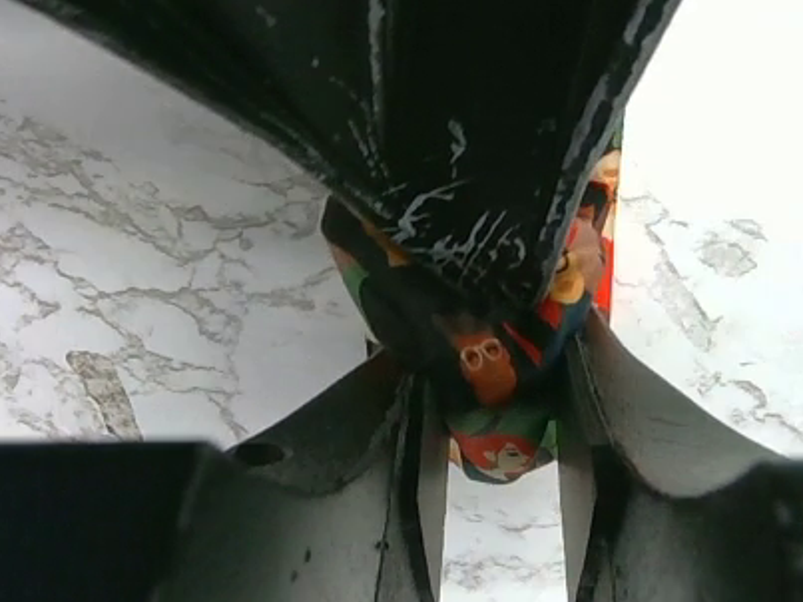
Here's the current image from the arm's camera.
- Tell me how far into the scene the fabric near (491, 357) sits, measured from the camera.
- The fabric sits about 11.3 centimetres away.
